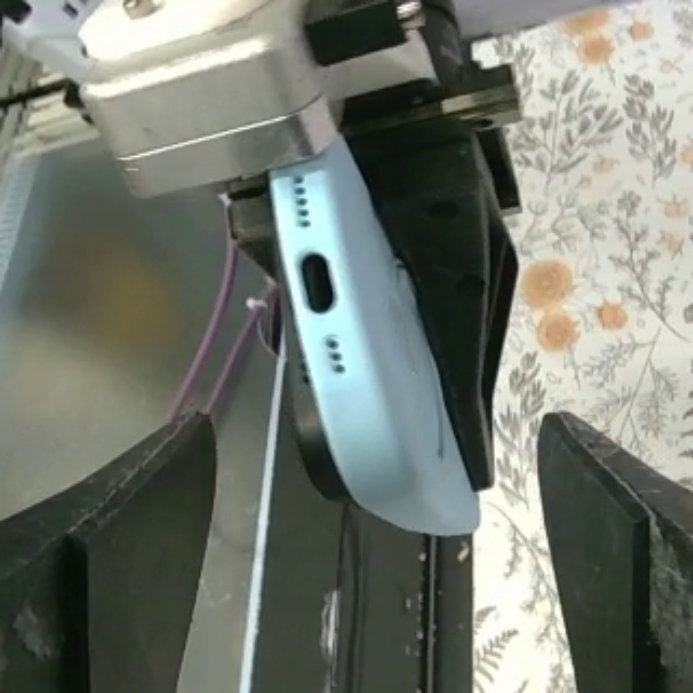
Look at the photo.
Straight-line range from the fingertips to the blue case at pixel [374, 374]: 1.2 cm.
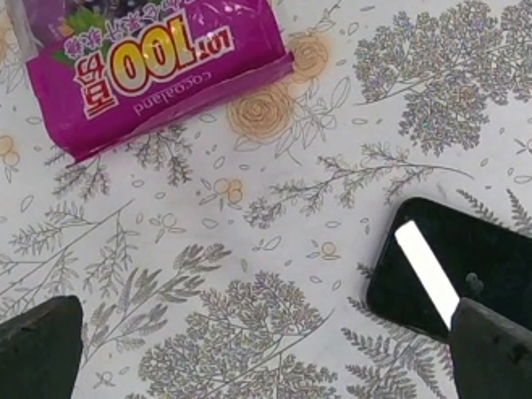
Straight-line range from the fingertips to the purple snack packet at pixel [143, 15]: 20.8 cm.
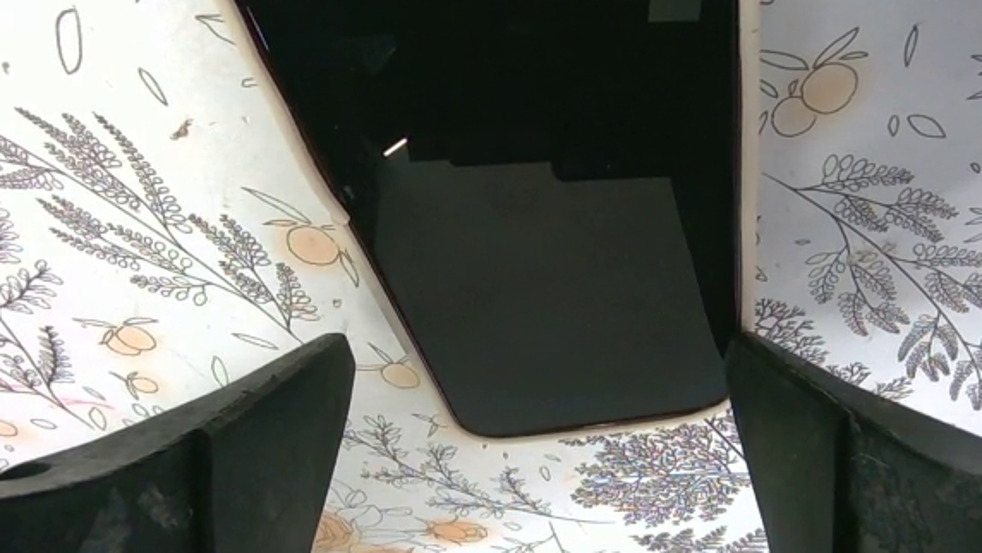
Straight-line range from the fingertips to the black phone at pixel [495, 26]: 7.1 cm.
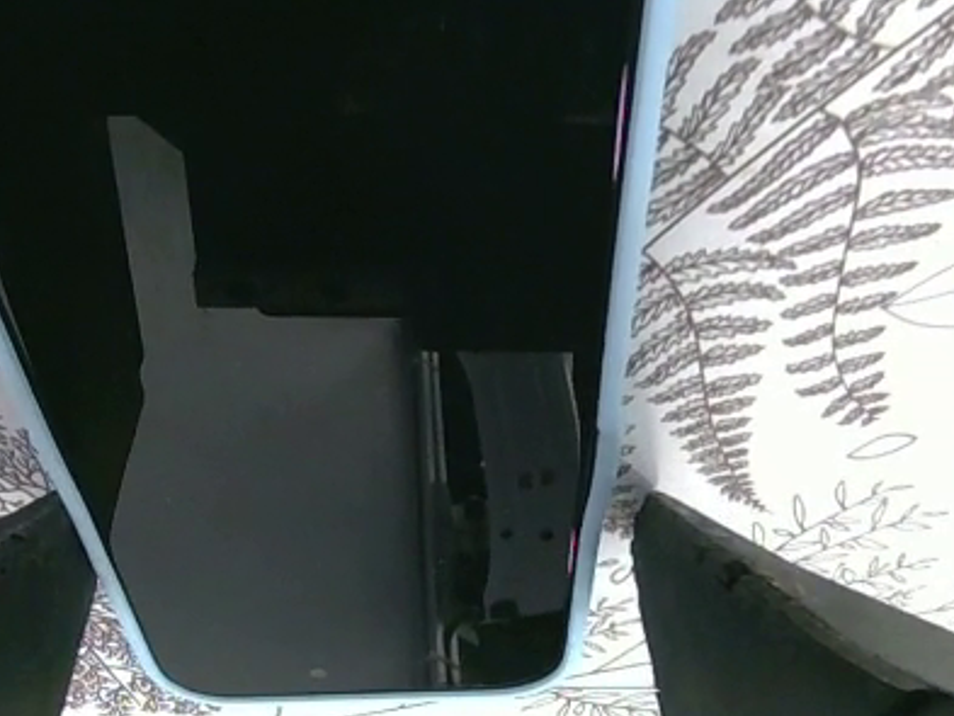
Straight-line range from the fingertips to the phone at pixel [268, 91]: 7.3 cm.
